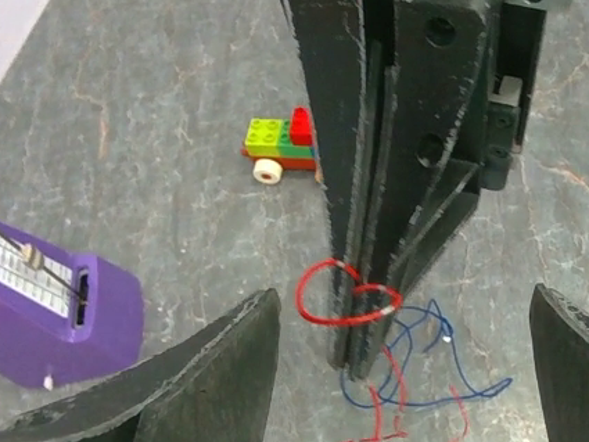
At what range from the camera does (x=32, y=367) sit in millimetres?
538

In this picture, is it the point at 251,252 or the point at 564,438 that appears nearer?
the point at 564,438

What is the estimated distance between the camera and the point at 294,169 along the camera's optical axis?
630 mm

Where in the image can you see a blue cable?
(456, 373)

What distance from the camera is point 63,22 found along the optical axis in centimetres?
83.1

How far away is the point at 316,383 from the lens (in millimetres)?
511

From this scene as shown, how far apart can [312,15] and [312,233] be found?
0.445m

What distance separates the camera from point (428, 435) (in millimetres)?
466

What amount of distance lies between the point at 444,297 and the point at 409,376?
0.257 feet

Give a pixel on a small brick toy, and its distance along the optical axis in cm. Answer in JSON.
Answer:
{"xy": [280, 147], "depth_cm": 59.3}

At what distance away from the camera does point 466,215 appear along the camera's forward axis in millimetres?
207

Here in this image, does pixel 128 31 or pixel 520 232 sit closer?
pixel 520 232

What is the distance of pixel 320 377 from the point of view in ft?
1.683

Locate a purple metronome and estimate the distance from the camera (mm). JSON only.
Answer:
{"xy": [9, 297], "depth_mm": 466}

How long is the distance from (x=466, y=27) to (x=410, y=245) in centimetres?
7.2

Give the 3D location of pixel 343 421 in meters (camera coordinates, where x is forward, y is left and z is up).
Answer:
(0.489, -0.041, -0.165)

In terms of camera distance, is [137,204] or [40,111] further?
[40,111]

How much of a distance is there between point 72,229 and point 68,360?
0.166 meters

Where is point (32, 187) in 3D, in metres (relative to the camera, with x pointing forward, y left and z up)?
(0.693, 0.269, 0.035)

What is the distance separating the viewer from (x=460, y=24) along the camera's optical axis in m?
0.130
